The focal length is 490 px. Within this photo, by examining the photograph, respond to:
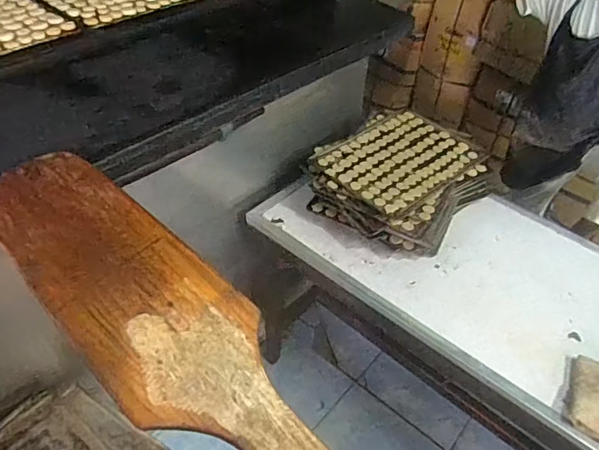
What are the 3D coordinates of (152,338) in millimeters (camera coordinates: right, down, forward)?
(-177, 137, 595)

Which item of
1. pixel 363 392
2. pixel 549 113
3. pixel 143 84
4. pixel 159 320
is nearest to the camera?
pixel 159 320

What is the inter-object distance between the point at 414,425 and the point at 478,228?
817mm

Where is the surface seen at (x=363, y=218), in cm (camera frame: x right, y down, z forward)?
(16.8, -1.6, 125.9)

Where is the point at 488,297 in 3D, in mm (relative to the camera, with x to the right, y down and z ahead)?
(491, 189, 1252)

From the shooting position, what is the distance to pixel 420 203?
128.2 centimetres

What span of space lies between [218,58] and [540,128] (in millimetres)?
1304

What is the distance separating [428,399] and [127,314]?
1.49 meters

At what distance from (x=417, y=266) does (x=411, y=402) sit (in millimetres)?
746

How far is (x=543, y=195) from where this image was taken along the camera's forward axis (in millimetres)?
1874

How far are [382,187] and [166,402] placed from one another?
0.89 m

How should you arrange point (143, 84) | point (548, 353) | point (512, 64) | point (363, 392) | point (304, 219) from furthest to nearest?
point (512, 64) → point (363, 392) → point (304, 219) → point (548, 353) → point (143, 84)

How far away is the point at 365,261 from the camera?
1312mm

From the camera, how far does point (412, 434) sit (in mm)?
1744

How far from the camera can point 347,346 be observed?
199.2 centimetres

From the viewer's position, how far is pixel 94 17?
3.942 feet

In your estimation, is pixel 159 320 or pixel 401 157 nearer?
pixel 159 320

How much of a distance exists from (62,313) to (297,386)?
146.2 centimetres

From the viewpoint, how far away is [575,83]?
1544mm

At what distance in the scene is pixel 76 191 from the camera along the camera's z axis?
0.65 m

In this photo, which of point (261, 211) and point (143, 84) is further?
point (261, 211)

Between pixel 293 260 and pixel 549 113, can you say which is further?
pixel 549 113

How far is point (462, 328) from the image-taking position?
3.755ft
